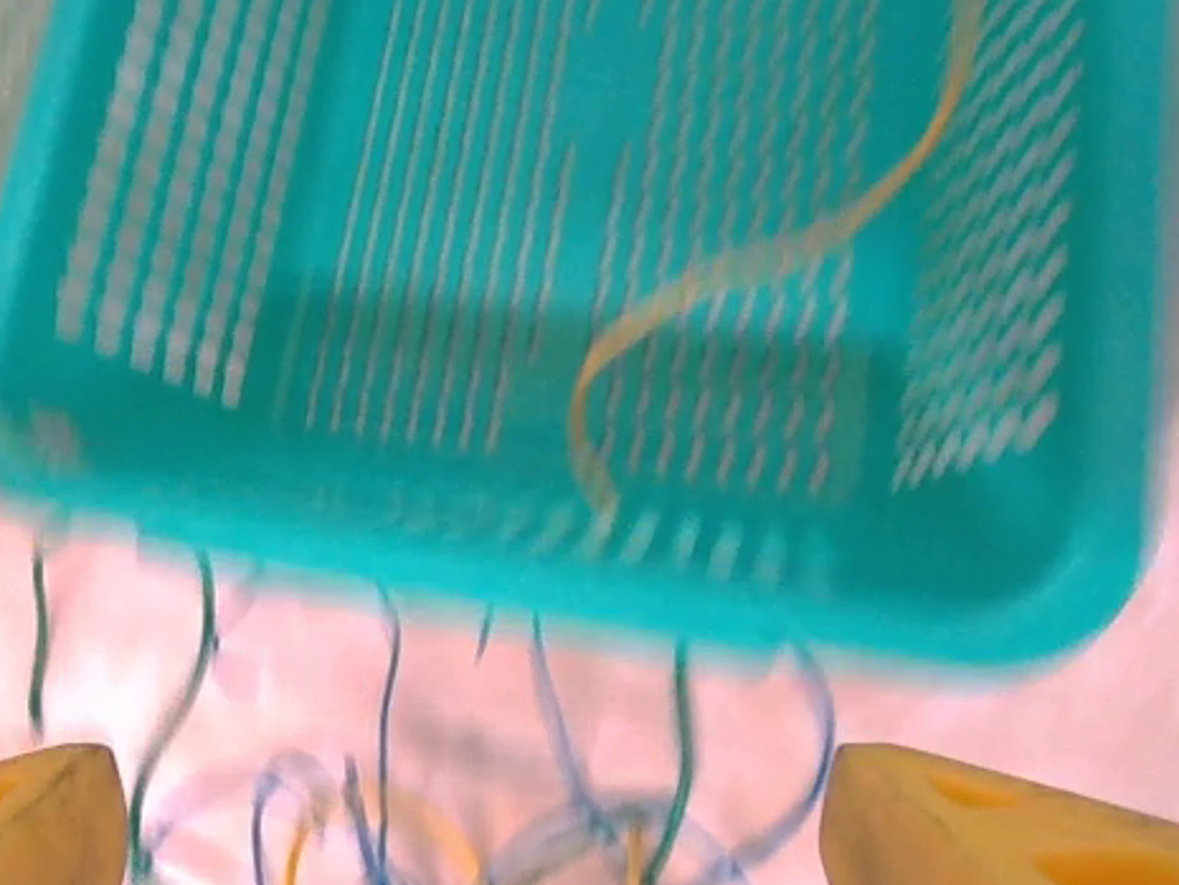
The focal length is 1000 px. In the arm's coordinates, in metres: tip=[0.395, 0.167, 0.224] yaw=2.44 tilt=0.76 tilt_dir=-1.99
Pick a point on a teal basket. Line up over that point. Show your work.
Teal basket: at (414, 82)
Where the gripper would land: (650, 729)
Gap right in the picture ≈ -0.070 m
Gap up in the picture ≈ 0.217 m
Picture right, in the arm's axes = (cos(yaw), sin(yaw)) = (cos(2.44), sin(2.44)) = (-0.764, 0.645)
Picture up, in the arm's axes = (-sin(yaw), cos(yaw)) = (-0.645, -0.764)
Move = gap right × picture right + gap up × picture up = -0.070 × (-0.764, 0.645) + 0.217 × (-0.645, -0.764) = (-0.086, -0.211) m
Goal = tip + move = (0.395, 0.167) + (-0.086, -0.211) = (0.309, -0.044) m
Distance to move = √((-0.086)² + (-0.211)²) = 0.228 m
Lined up to begin with (within 0.02 m)? 0.228 ≥ 0.02, so no
